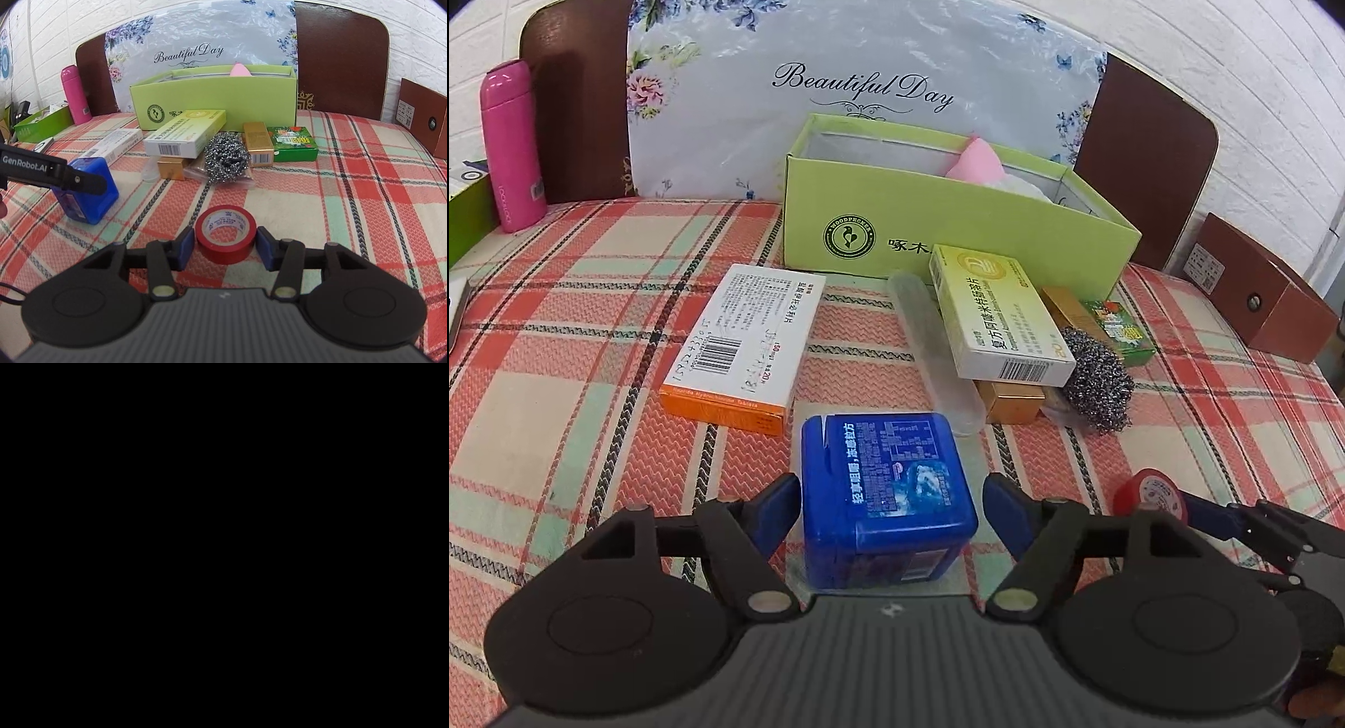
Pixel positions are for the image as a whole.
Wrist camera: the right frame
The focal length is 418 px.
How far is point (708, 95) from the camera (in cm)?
30.7
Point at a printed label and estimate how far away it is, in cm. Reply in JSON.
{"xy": [889, 493], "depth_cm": 12.7}
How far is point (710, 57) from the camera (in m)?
0.279
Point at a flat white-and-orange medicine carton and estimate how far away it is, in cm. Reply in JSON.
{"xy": [741, 346], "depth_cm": 21.2}
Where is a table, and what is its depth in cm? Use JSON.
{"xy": [616, 448], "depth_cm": 17.5}
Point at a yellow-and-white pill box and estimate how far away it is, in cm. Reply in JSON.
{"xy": [998, 314], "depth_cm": 23.6}
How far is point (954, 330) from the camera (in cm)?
22.6
